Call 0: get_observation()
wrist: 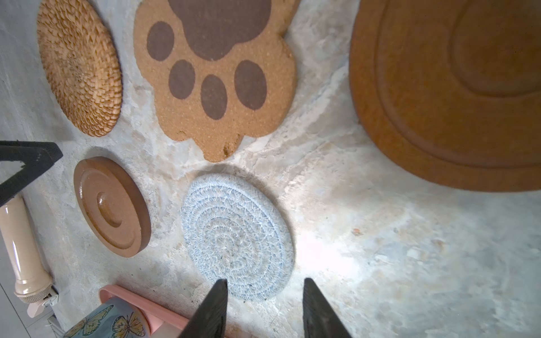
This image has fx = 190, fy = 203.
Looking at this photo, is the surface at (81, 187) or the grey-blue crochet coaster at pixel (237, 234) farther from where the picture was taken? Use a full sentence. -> In this photo, of the surface at (81, 187) and the grey-blue crochet coaster at pixel (237, 234), the more distant one is the surface at (81, 187).
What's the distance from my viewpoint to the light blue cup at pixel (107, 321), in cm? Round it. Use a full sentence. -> The distance between the camera and the light blue cup at pixel (107, 321) comes out to 24 cm.
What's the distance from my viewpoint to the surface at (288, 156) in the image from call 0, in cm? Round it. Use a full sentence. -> The picture puts the surface at (288, 156) in the image from call 0 at a depth of 12 cm.
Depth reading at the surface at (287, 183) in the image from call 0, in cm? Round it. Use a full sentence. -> The camera sees the surface at (287, 183) in the image from call 0 at a depth of 12 cm.
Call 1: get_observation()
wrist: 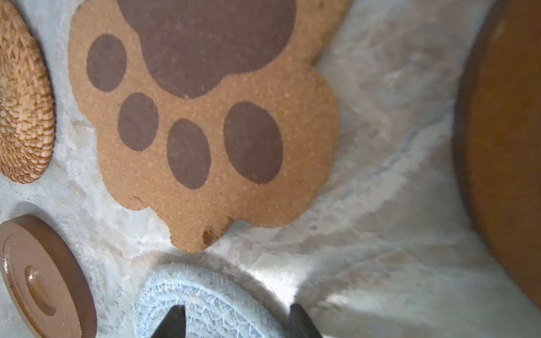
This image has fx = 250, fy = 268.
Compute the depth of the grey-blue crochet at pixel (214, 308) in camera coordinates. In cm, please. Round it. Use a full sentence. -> In this image, the depth of the grey-blue crochet at pixel (214, 308) is roughly 10 cm.
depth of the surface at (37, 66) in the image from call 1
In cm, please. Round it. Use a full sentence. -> The surface at (37, 66) in the image from call 1 sits 11 cm from the camera.
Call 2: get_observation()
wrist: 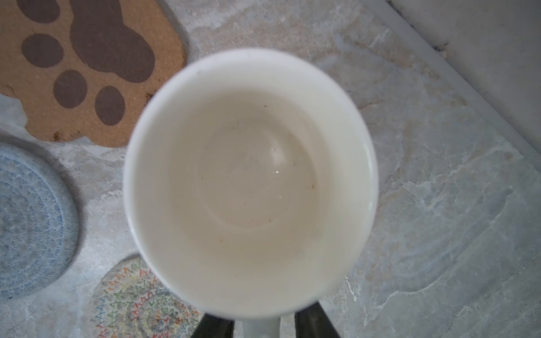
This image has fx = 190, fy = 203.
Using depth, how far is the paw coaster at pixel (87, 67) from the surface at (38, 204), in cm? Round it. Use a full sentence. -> The estimated distance from the surface at (38, 204) to the paw coaster at pixel (87, 67) is 10 cm.
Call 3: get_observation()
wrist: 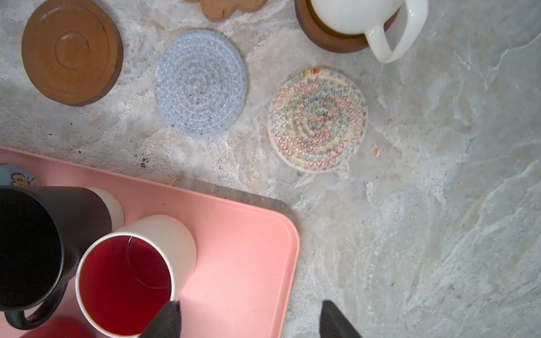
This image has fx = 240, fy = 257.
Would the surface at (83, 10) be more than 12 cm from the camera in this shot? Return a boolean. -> true
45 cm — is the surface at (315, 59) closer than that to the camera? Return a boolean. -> true
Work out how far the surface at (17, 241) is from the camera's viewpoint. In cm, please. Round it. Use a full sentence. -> From the viewpoint of this photo, the surface at (17, 241) is 20 cm away.
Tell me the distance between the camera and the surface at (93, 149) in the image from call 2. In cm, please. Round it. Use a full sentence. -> The surface at (93, 149) in the image from call 2 sits 14 cm from the camera.
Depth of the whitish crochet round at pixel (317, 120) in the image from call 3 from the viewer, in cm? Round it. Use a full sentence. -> The camera sees the whitish crochet round at pixel (317, 120) in the image from call 3 at a depth of 27 cm.
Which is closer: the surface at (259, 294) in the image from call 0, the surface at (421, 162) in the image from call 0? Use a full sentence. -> Comparing the surface at (259, 294) in the image from call 0 and the surface at (421, 162) in the image from call 0, the smaller distance from the camera belongs to the surface at (421, 162) in the image from call 0.
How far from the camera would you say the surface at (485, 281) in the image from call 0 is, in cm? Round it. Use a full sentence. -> From where the picture was taken, the surface at (485, 281) in the image from call 0 is about 10 cm away.
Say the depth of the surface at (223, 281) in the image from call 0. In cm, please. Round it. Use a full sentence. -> In camera coordinates, the surface at (223, 281) in the image from call 0 has a depth of 9 cm.
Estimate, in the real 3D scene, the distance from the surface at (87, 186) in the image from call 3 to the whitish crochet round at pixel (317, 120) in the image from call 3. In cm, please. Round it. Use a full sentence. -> distance from the surface at (87, 186) in the image from call 3 to the whitish crochet round at pixel (317, 120) in the image from call 3 is roughly 27 cm
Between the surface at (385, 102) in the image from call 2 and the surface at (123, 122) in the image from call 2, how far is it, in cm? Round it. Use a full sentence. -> Measured point to point, the surface at (123, 122) in the image from call 2 and the surface at (385, 102) in the image from call 2 are 21 cm apart.
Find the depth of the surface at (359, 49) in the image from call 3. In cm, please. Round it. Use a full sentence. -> The surface at (359, 49) in the image from call 3 appears at a camera distance of 28 cm.
